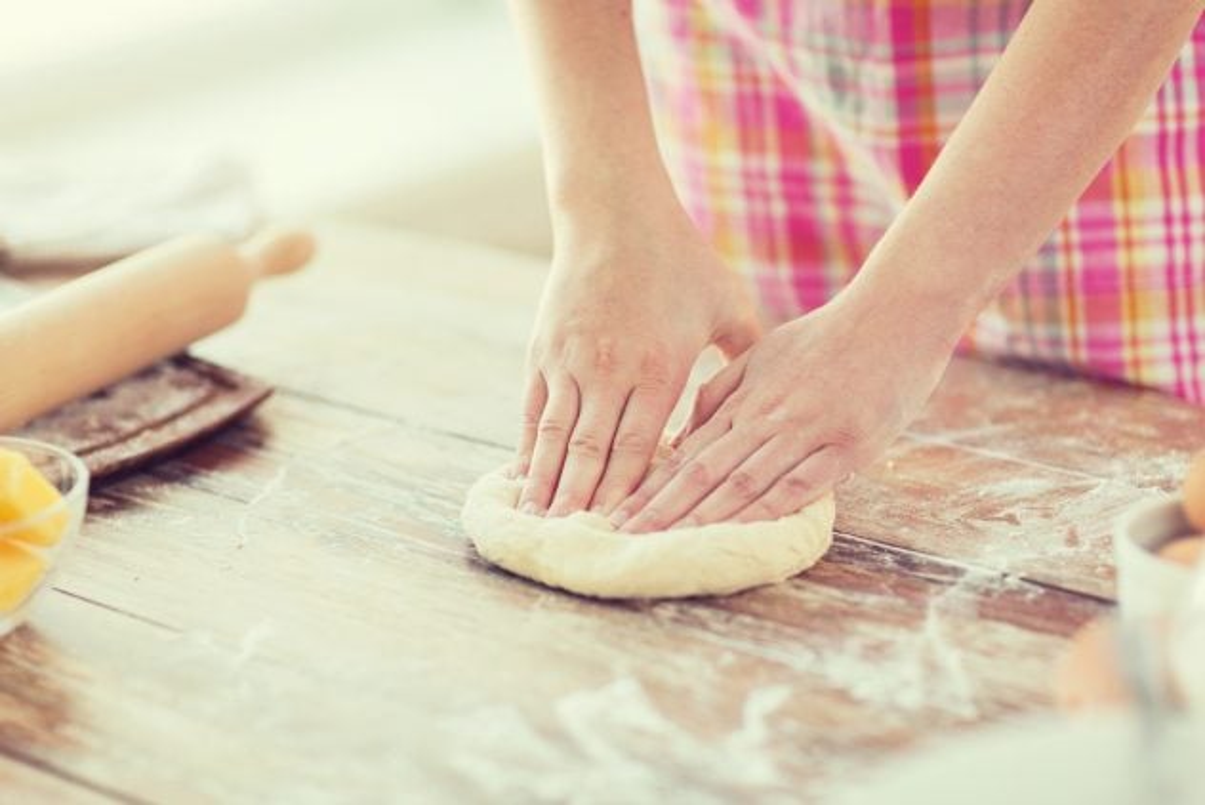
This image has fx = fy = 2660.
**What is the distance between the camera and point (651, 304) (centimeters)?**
It's roughly 165.4 centimeters from the lens.

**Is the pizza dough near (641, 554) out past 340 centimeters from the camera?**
No

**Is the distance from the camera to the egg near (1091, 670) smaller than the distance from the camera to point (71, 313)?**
Yes

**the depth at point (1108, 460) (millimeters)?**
Estimated at 1668 millimeters.

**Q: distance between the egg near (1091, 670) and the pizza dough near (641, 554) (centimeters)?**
Around 35.8 centimeters, point to point.

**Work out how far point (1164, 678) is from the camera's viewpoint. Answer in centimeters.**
Roughly 113.6 centimeters.

